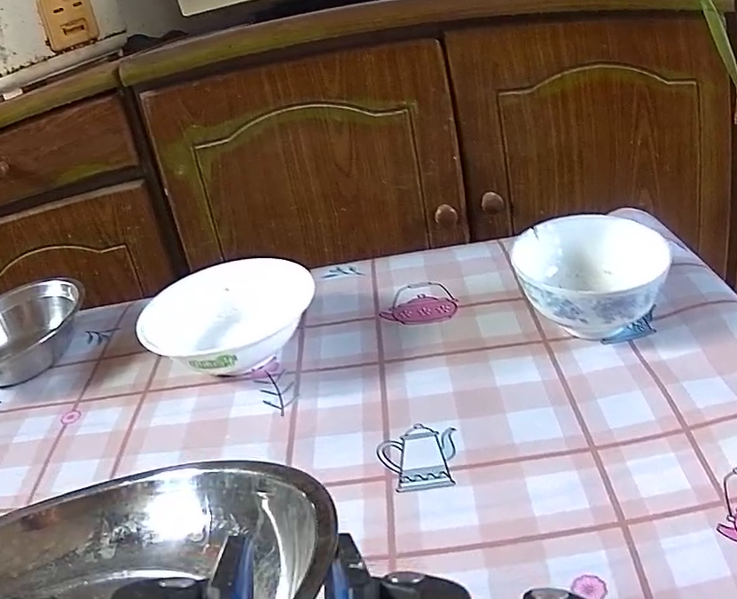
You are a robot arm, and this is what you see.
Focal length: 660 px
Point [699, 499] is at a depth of thirty-five centimetres.
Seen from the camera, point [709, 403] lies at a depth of forty-two centimetres.
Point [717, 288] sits fifty-three centimetres from the camera.
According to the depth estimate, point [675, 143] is seventy-eight centimetres from the camera.
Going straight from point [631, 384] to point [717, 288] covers sixteen centimetres.
